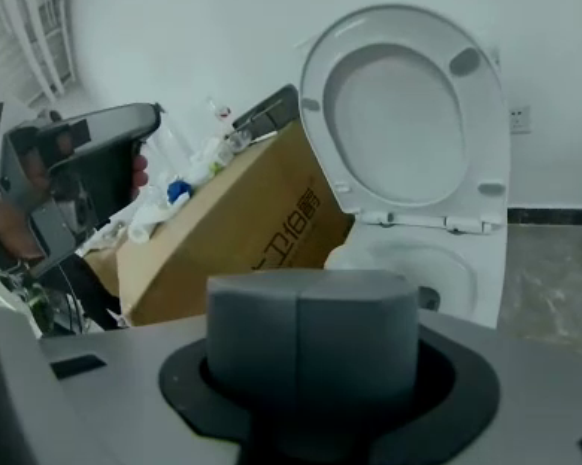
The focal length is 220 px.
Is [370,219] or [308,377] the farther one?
[370,219]

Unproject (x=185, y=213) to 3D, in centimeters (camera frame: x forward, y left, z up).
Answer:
(61.6, 29.3, 4.5)

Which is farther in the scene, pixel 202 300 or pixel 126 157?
pixel 202 300

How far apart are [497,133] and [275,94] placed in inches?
23.10

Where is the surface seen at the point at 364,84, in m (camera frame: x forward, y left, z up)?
(0.291, -0.110, 0.232)

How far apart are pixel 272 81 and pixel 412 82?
1.994 feet

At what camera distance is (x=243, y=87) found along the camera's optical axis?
2.623ft

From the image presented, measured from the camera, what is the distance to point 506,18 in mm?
194

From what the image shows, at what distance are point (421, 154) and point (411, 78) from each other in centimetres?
12.7

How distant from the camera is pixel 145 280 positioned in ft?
1.535

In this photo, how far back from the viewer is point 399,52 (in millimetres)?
216

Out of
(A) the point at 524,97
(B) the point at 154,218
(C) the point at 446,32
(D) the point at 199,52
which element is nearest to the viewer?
(C) the point at 446,32

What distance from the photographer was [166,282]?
46.7 cm

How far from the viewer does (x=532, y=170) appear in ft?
1.352

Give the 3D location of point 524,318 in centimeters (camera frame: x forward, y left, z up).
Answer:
(44.1, -65.6, -29.1)

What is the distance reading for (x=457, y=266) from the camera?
1.332 ft

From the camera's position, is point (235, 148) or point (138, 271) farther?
point (235, 148)

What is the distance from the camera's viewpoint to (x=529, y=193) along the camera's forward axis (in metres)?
0.467

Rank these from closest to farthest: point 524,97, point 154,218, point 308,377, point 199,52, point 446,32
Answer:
1. point 308,377
2. point 446,32
3. point 524,97
4. point 154,218
5. point 199,52

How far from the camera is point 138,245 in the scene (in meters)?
0.731

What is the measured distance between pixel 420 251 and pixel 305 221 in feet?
1.166

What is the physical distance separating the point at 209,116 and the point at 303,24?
29.10 inches

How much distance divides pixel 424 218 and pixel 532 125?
0.406m
